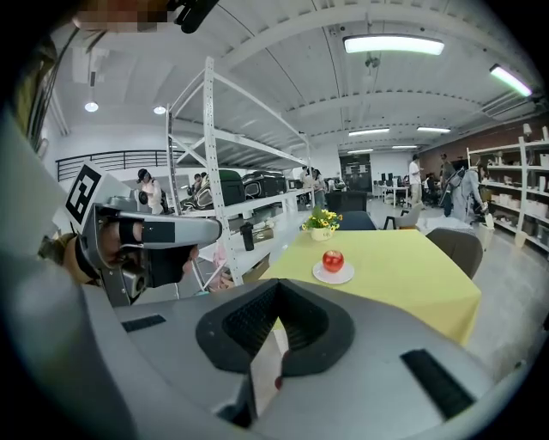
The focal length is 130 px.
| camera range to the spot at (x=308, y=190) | 79.0 inches. |
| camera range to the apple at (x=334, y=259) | 17.0 inches. |
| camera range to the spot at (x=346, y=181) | 216.5 inches. |
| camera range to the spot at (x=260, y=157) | 50.2 inches. |
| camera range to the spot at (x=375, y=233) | 27.6 inches. |
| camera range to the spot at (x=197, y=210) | 33.4 inches. |
